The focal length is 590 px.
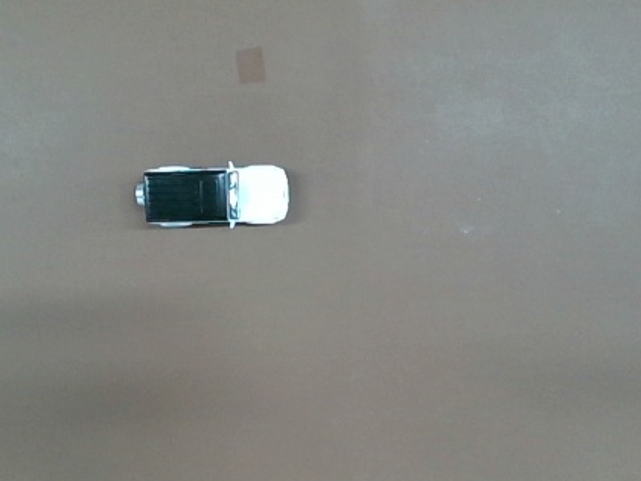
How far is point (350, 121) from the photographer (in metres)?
0.545

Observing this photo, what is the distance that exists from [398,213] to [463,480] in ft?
0.887

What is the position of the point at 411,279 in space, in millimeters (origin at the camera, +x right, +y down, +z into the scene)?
(84, 37, 559)

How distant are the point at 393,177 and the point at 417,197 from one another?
0.029m

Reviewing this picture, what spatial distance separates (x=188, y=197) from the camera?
507 mm

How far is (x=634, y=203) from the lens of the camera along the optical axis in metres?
0.564

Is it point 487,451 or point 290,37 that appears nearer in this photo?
point 290,37

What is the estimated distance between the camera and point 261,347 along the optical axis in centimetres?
55.8

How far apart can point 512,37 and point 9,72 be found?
1.478 feet

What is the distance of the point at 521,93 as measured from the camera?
55.0cm

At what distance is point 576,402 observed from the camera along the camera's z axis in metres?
0.577

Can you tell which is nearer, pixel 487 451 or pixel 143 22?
pixel 143 22

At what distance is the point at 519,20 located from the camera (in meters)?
0.545

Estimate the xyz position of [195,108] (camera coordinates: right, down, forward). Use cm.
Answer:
(-11.4, -11.9, 53.8)

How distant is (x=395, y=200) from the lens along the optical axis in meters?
0.553

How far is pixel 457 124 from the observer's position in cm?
55.0

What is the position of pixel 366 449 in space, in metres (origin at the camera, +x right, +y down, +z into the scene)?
(0.044, 0.205, 0.571)

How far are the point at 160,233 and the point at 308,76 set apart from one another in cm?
19.6

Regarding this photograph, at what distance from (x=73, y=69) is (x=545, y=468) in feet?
1.921

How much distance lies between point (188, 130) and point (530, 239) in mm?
329
